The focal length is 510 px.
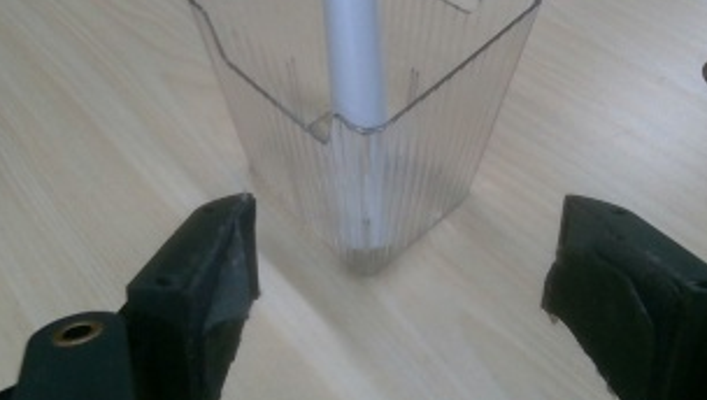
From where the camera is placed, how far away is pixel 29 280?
0.800ft

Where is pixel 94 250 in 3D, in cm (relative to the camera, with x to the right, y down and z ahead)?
(-13.0, 2.5, 25.3)

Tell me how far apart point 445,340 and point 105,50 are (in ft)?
0.969

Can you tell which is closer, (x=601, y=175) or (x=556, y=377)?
(x=556, y=377)

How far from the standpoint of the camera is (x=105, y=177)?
280 millimetres

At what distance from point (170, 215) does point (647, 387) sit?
238 mm

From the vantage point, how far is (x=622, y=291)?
0.078 meters

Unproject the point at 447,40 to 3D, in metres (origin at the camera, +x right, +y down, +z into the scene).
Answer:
(0.043, -0.072, 0.227)

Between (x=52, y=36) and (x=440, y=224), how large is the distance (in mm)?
306

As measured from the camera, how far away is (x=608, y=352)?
81mm

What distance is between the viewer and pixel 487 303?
9.26 inches

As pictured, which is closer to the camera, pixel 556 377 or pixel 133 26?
pixel 556 377

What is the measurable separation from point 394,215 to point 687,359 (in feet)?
0.476

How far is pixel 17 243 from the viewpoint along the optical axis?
10.08 inches

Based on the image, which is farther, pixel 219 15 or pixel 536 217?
pixel 536 217

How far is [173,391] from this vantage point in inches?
2.75

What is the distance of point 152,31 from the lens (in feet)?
1.181

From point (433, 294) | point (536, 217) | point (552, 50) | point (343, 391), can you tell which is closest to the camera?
point (343, 391)

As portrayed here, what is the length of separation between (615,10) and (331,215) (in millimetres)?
299

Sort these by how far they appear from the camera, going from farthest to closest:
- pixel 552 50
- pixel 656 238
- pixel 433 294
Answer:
pixel 552 50 > pixel 433 294 > pixel 656 238

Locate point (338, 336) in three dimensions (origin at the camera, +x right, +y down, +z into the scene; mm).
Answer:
(-7, 61, 227)

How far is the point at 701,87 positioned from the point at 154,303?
1.220ft

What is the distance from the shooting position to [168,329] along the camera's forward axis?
0.223ft
